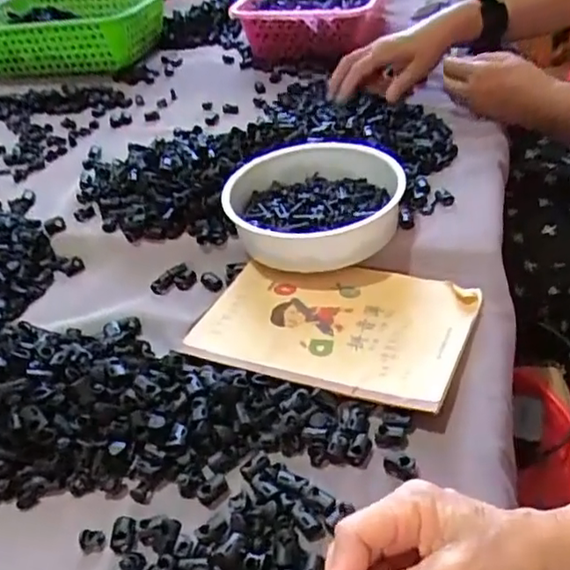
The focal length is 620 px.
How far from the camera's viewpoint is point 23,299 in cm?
58.4

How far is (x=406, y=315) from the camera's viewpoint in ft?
1.592

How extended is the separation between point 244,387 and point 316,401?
0.170 feet

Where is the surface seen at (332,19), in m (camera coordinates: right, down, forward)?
(0.069, -0.375, 0.906)

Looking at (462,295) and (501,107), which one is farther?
(501,107)

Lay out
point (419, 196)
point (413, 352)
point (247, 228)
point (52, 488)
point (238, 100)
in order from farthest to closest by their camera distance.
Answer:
point (238, 100)
point (419, 196)
point (247, 228)
point (413, 352)
point (52, 488)

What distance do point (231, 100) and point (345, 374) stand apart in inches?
20.91

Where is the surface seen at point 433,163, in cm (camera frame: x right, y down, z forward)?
(15.9, -12.9, 65.7)

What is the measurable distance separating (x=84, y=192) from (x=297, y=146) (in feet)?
0.786

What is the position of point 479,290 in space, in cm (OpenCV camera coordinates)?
(16.1, 0.5, 49.8)

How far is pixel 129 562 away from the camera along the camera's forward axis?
14.06 inches

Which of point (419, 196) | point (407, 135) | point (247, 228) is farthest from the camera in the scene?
point (407, 135)

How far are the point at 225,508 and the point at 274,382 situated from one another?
101 millimetres

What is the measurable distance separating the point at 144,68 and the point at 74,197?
0.389 m

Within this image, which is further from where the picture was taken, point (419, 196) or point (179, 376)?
point (419, 196)

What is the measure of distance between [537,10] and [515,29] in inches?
1.32

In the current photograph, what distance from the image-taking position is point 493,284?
0.511m

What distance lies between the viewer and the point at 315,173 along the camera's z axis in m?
0.640

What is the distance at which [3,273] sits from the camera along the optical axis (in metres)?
0.598

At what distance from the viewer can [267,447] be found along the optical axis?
412 millimetres

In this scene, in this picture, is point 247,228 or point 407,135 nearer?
point 247,228

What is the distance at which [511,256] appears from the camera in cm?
77.6

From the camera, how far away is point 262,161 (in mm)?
616
